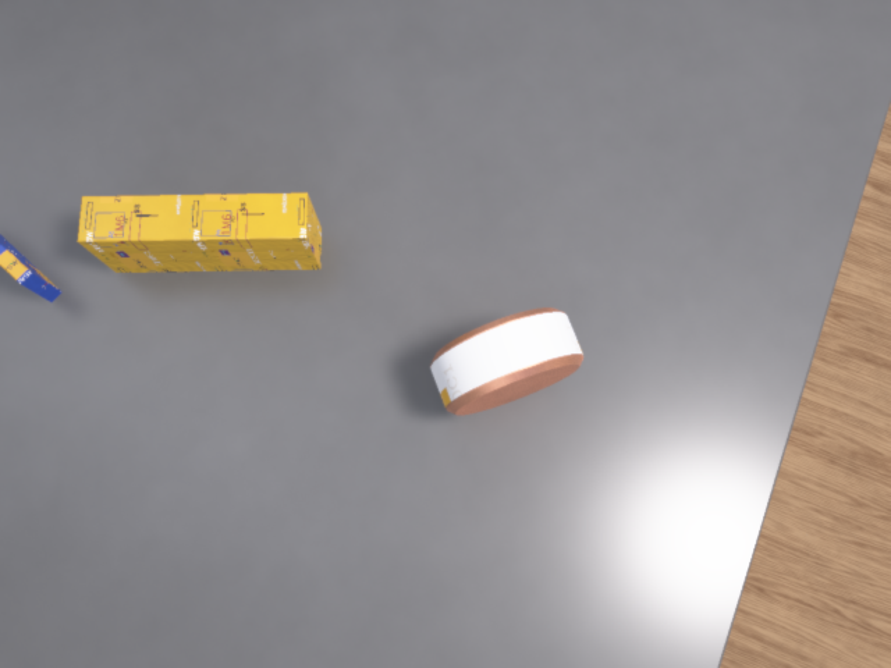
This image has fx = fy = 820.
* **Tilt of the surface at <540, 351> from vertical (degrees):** 71
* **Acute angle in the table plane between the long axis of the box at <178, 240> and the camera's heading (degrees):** 89
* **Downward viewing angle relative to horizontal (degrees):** 76
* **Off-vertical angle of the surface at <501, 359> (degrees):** 80
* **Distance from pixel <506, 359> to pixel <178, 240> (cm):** 20
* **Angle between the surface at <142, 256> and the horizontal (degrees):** 90
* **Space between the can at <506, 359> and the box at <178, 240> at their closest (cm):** 10
